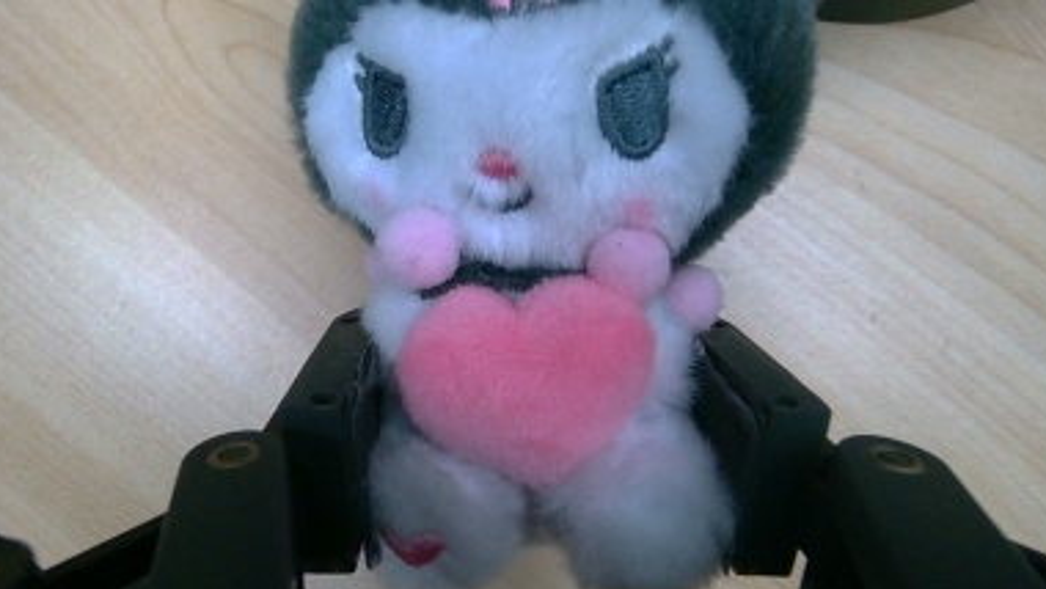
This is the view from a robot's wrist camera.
<question>What does the pink felt heart near (524, 372) measure across?</question>
<answer>about 23 mm</answer>
<question>Camera distance of the plush toy?</question>
<answer>about 57 mm</answer>
